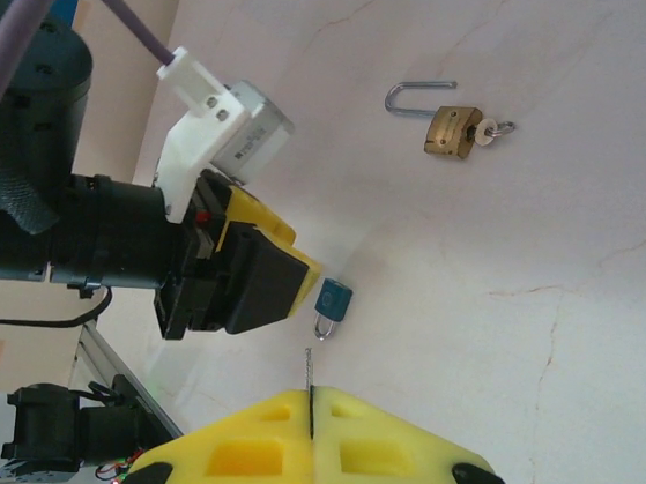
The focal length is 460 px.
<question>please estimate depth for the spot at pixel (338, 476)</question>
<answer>The estimated depth of the spot at pixel (338, 476) from the camera is 6.0 centimeters.</answer>
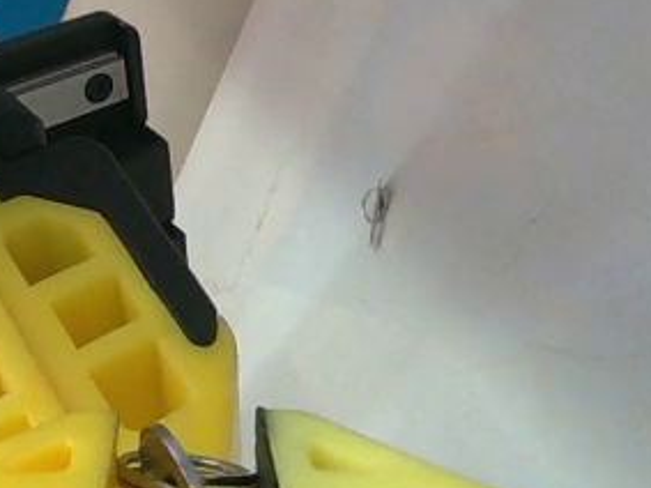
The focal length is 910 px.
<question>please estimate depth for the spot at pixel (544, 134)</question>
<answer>The estimated depth of the spot at pixel (544, 134) from the camera is 32.4 centimeters.</answer>
